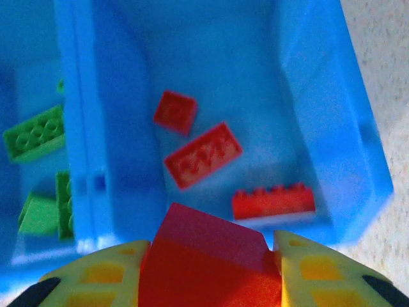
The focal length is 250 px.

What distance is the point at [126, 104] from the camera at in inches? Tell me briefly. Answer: 7.1 inches, roughly.
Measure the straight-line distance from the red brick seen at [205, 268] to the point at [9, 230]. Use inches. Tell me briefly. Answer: Estimated: 10.2 inches.
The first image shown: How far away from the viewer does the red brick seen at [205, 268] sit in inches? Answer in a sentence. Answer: Its depth is about 2.7 inches.
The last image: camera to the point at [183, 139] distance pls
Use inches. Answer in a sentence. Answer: The camera is 9.5 inches from the point at [183, 139].
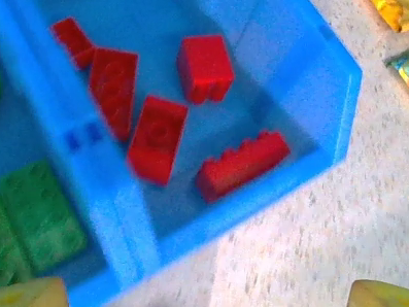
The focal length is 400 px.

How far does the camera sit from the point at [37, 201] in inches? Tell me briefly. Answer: Somewhere near 9.7 inches.
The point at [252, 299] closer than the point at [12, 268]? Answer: No.
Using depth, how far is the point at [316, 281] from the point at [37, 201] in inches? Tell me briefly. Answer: Around 7.9 inches, point to point.
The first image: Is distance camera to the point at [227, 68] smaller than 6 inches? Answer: No.
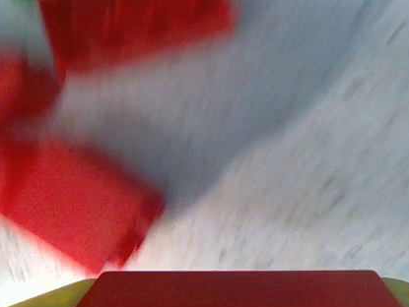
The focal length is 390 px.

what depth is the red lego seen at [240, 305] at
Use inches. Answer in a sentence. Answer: Its depth is about 3.2 inches.
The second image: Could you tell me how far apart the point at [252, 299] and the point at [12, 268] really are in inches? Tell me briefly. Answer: Roughly 6.2 inches.
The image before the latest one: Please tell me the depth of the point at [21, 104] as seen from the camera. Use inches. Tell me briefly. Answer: Close to 11.1 inches.
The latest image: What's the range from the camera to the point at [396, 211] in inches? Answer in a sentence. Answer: It's 5.9 inches away.
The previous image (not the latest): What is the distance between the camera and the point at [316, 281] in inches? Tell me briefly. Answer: 11.5 inches or so.
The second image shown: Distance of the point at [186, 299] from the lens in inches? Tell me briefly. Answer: 10.5 inches, roughly.
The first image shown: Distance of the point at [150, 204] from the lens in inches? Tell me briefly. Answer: 7.4 inches or so.
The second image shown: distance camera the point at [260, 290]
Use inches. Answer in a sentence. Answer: I'd estimate 11.0 inches.
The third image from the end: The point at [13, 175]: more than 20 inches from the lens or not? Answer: No.
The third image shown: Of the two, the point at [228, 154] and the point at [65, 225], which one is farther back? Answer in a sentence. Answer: The more distant is the point at [228, 154].
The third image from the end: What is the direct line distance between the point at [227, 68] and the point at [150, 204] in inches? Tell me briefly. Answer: About 6.0 inches apart.
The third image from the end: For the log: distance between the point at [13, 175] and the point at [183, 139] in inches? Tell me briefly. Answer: 7.0 inches
